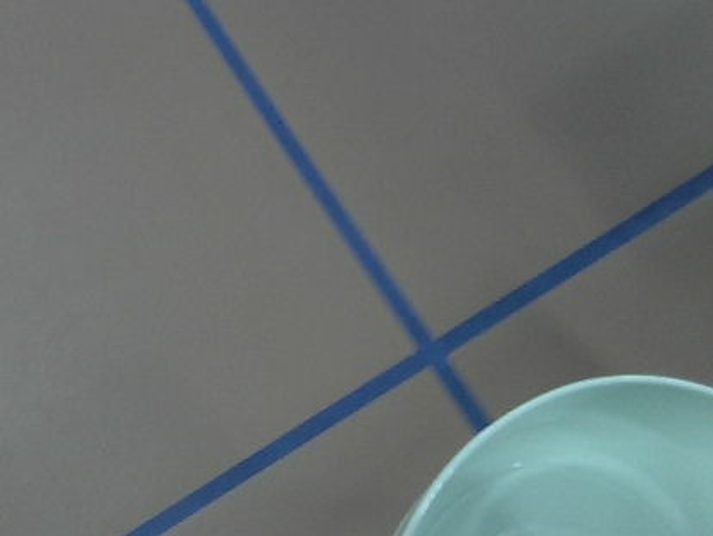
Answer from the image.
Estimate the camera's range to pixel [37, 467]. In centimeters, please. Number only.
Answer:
43.8
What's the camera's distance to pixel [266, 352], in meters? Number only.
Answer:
0.428
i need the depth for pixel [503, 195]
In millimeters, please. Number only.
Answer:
422
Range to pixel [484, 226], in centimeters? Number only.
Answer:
42.0
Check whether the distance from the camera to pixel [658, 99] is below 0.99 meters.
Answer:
yes
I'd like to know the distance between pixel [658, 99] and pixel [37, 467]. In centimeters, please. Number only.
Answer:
38.7
